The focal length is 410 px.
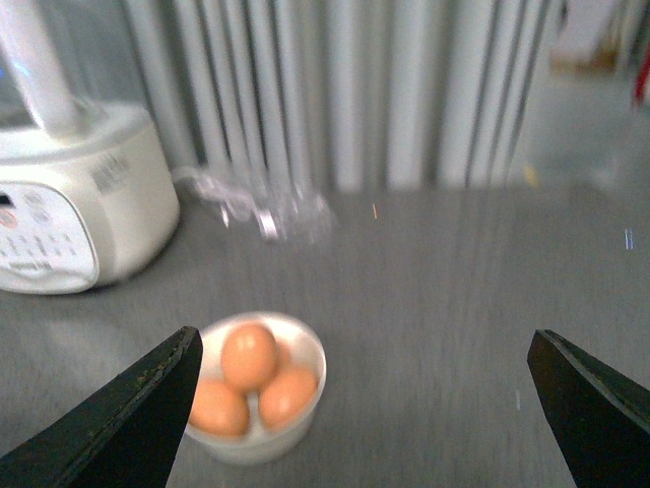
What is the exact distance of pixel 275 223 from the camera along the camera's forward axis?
531 mm

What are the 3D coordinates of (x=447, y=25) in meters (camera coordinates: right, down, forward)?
(0.173, -0.317, 0.571)

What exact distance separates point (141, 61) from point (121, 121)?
152 millimetres

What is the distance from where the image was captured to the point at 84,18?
505 mm

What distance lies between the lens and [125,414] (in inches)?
2.71

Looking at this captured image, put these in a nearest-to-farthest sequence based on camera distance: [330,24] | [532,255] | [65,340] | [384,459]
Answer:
[384,459], [65,340], [532,255], [330,24]

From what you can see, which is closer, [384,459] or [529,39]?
[384,459]

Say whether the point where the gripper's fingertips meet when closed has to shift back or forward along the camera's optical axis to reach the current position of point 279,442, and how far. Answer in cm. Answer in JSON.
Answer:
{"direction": "forward", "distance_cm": 17.0}

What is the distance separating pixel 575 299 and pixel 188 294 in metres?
0.39

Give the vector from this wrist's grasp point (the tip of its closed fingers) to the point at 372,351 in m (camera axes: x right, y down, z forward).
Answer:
(0.032, 0.066, 0.251)

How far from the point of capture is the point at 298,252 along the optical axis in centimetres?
47.6

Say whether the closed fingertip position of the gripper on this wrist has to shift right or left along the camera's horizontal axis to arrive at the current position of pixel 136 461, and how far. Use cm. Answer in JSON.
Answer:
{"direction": "left", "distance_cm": 4.2}

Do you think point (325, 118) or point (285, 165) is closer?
point (285, 165)

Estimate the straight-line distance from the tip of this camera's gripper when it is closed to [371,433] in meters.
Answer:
0.22

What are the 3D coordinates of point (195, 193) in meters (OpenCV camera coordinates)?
(-0.197, -0.083, 0.610)

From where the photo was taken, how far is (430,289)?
1.345 feet

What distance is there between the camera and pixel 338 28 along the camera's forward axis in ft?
1.85

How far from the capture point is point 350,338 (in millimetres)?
365

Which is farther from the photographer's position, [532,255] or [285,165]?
[285,165]

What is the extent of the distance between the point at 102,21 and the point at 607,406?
0.65m

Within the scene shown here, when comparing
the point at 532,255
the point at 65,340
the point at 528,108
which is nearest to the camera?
the point at 65,340

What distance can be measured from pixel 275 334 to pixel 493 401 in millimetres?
177

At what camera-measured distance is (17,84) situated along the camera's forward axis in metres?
0.36

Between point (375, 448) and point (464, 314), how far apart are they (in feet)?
0.51

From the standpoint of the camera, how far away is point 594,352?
1.103 feet

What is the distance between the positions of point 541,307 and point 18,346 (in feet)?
1.67

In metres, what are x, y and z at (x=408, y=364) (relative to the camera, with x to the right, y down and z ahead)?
(0.069, 0.097, 0.338)
